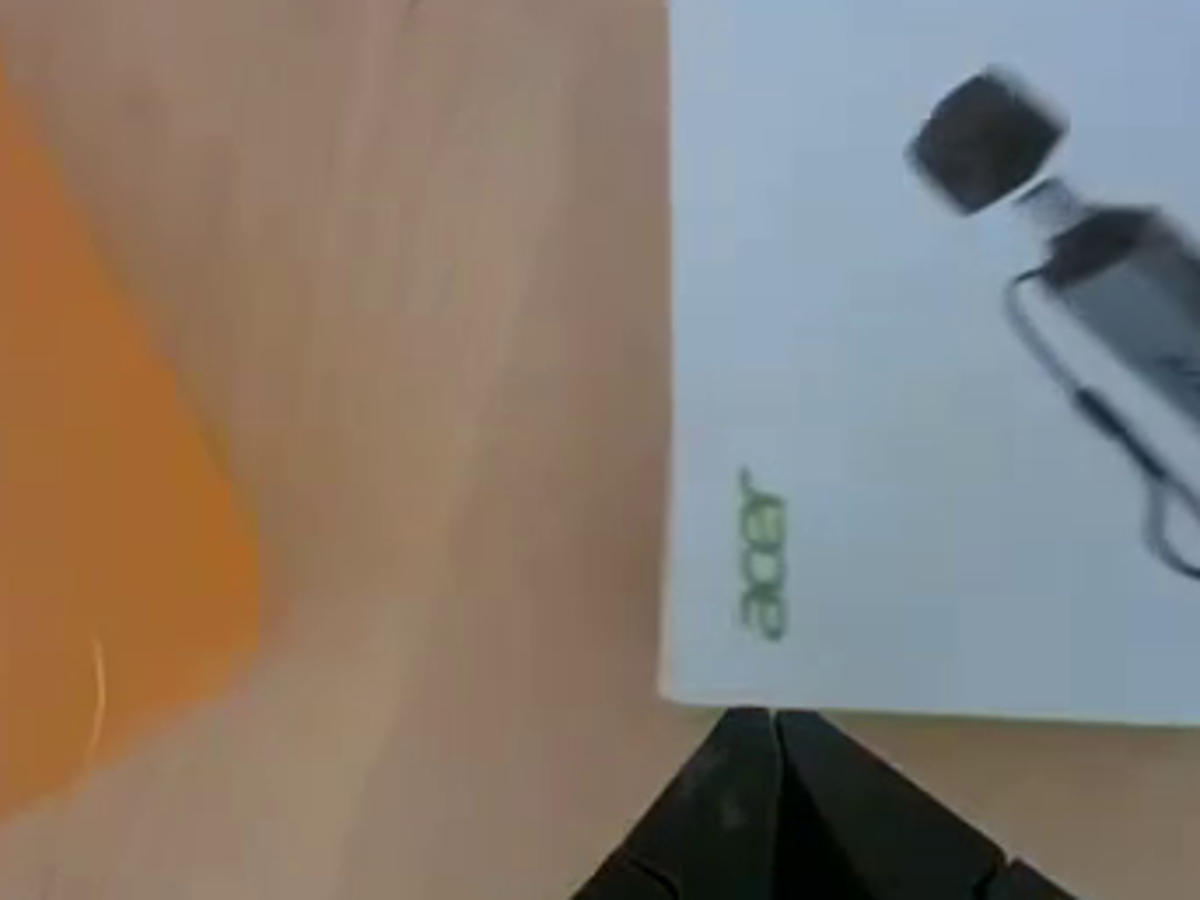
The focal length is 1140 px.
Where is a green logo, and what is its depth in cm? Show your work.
Location: (757, 502)
Endpoints: (762, 492), (762, 639)
Size in pixels = 639 − 492 = 147 px
True size ≈ 1.7 cm
Distance = focal length × true size / size in pixels = 1140 × 1.7 / 147 = 13.2 cm
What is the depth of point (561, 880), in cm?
15.4
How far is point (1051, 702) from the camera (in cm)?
12.3
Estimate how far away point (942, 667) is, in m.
0.125
